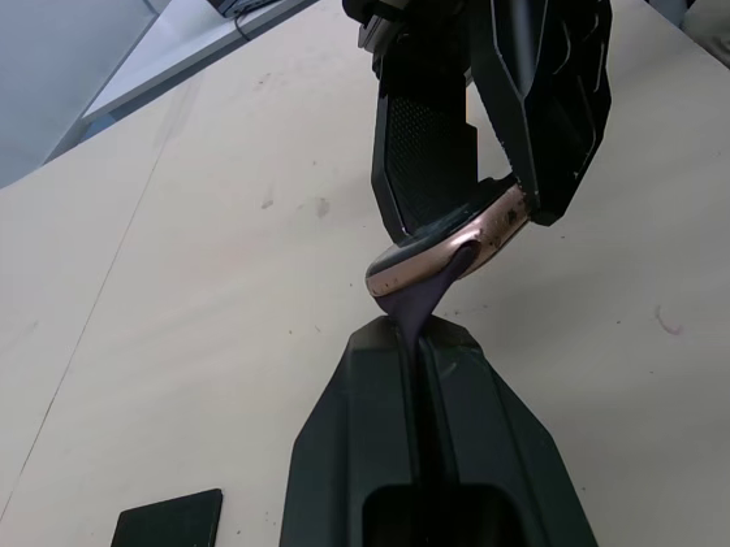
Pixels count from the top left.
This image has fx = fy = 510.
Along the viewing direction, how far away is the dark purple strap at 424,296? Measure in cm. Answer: roughly 8.6 cm
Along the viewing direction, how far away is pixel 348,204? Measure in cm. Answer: roughly 29.5 cm
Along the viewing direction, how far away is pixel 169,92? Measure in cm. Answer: roughly 63.5 cm
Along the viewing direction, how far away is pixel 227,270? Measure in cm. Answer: roughly 31.0 cm
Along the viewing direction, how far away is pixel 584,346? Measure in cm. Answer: roughly 17.2 cm
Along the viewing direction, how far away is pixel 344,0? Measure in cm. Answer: roughly 15.0 cm
